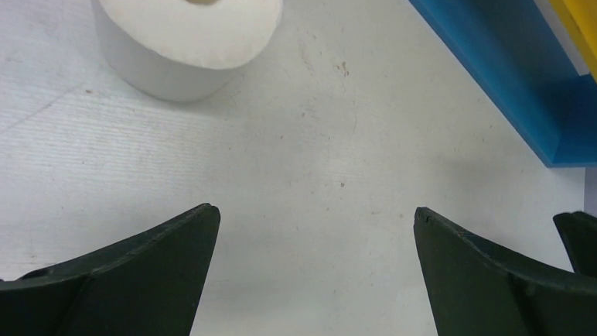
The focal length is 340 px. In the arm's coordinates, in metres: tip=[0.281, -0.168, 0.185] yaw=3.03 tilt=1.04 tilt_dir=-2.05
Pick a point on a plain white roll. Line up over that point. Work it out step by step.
Plain white roll: at (183, 32)
Going straight down, the gripper lands at: (218, 200)
Error right in the image ≈ -0.047 m
Error up in the image ≈ 0.099 m
Image right, in the arm's axes = (cos(yaw), sin(yaw)) = (cos(3.03), sin(3.03)) = (-0.994, 0.111)
Image up, in the arm's axes = (-sin(yaw), cos(yaw)) = (-0.111, -0.994)
Move = error right · image right + error up · image up = -0.047 · (-0.994, 0.111) + 0.099 · (-0.111, -0.994) = (0.036, -0.104) m
New position = tip + move = (0.281, -0.168) + (0.036, -0.104) = (0.317, -0.272) m
Length of the move = √(0.036² + (-0.104)²) = 0.110 m
Lined up before moving (within 0.02 m)? 0.110 ≥ 0.02, so no
